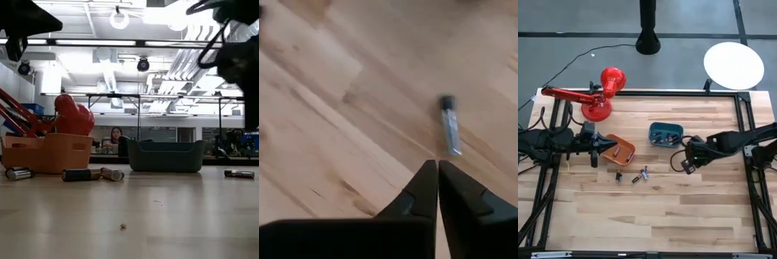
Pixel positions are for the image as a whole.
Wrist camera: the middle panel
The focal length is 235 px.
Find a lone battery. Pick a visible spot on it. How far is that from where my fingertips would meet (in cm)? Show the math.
Where the fingertips would meet: at (439, 170), depth ≈ 10.9 cm
Lone battery: at (449, 125), depth ≈ 17.2 cm
Ahead = object depth - fingertip depth = 17.2 - 10.9 = 6.3 cm
Right of the fingertips ≈ 1.3 cm
Down from the fingertips ≈ -2.2 cm
Total distance = sqrt(ahead^2 + right^2 + down^2) = sqrt(6.3^2 + 1.3^2 + (-2.2)^2) = 6.8 cm
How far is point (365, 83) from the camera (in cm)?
18.6
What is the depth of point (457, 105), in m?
0.174
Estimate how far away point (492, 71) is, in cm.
16.6
